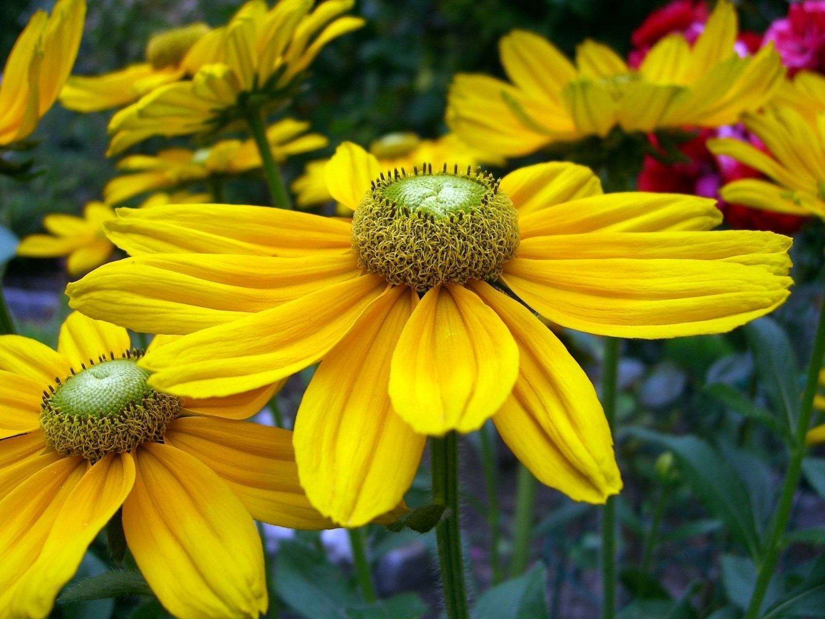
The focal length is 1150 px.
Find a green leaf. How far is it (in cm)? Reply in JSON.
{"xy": [712, 483], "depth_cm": 25.8}
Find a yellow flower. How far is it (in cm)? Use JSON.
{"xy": [428, 312], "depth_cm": 18.3}
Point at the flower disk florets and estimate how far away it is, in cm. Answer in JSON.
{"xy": [435, 229], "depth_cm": 18.8}
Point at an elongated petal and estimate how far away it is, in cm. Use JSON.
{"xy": [202, 288], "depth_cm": 18.2}
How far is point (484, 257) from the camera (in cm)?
19.0
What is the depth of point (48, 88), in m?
0.219
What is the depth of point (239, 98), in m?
0.244
